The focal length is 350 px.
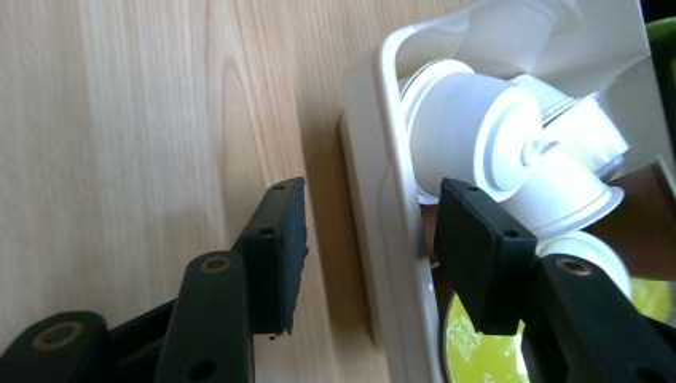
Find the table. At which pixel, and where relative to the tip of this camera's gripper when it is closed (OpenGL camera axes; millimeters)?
(144, 126), offset (-68, 26, 7)

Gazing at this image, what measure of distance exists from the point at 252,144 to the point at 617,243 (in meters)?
0.15

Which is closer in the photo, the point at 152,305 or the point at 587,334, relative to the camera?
the point at 587,334

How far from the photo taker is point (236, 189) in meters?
0.12

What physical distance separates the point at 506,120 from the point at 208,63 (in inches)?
4.01

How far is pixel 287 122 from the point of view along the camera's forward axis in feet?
0.48

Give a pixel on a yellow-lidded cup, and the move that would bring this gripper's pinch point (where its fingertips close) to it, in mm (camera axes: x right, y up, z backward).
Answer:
(469, 351), offset (30, -40, 12)

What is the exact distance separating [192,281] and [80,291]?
0.05m

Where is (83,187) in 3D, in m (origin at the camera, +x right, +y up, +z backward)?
(-0.068, 0.001, -0.092)

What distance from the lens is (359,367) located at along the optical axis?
158mm

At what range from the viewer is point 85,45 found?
0.10m

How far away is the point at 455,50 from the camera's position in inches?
5.28

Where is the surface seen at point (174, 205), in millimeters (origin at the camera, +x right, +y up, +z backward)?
(-51, -4, -108)

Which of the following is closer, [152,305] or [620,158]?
[152,305]

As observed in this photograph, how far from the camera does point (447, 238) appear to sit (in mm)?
86

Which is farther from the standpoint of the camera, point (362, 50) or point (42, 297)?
point (362, 50)

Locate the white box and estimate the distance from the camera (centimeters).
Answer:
[375,232], 11.2 centimeters

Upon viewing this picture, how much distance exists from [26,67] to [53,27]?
1.4cm

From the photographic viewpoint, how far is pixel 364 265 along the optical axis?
0.556 feet

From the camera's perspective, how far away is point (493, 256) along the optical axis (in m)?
0.07

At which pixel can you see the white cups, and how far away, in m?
(487, 150), 0.103 m
